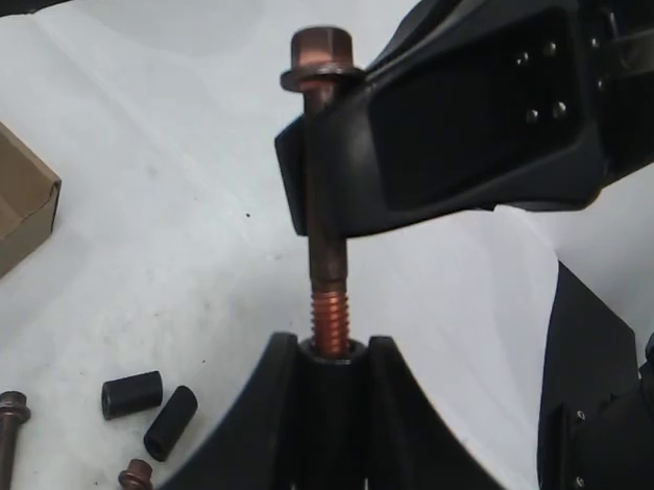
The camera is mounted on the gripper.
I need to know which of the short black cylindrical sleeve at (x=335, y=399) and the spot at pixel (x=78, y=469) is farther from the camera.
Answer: spot at pixel (x=78, y=469)
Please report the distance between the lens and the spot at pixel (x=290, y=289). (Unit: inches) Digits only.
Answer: 14.1
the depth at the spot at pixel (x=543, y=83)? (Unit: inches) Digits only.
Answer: 4.4
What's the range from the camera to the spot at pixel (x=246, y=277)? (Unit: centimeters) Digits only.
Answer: 34.9
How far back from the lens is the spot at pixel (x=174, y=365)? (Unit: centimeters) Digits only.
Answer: 29.5
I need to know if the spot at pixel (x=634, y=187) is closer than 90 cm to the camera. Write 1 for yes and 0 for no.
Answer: 1
